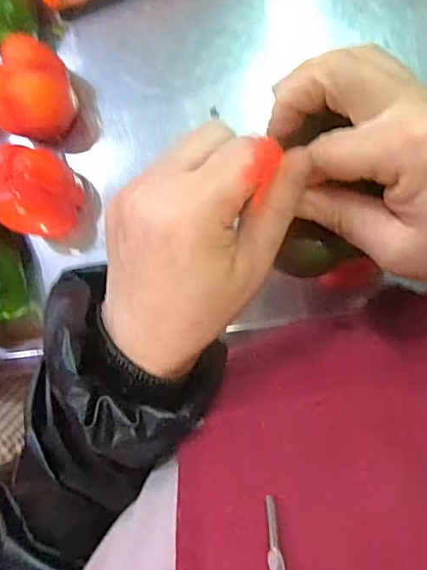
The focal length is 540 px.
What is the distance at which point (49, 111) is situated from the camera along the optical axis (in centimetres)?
48.4

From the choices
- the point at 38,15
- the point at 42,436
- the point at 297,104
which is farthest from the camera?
the point at 38,15

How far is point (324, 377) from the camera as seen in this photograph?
0.252 m

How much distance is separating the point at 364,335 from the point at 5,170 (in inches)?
14.01

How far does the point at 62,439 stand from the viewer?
0.266 meters

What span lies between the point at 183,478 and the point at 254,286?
0.086m

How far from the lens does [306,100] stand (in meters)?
0.235

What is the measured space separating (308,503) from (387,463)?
34 millimetres

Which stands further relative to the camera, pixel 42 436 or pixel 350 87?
pixel 42 436

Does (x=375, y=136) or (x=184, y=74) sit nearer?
(x=375, y=136)

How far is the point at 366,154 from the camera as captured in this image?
0.220m

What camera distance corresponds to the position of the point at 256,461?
229mm

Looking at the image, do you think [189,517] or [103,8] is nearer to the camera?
[189,517]

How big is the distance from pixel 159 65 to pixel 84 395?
1.281 ft

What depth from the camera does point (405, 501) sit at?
0.205 m

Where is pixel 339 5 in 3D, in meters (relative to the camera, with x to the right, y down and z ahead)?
(0.121, -0.267, 0.500)

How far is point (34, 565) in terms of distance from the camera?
27.6 centimetres

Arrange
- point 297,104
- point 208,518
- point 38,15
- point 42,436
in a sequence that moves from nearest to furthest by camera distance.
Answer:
point 208,518 → point 297,104 → point 42,436 → point 38,15

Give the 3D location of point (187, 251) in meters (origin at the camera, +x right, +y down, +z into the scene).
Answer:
(-0.011, -0.014, 0.218)

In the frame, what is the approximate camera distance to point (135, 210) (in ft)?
0.735

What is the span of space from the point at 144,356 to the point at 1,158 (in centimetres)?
31.5

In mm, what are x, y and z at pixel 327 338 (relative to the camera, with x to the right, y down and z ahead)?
(56, 26, 272)

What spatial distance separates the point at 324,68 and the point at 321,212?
0.062 meters
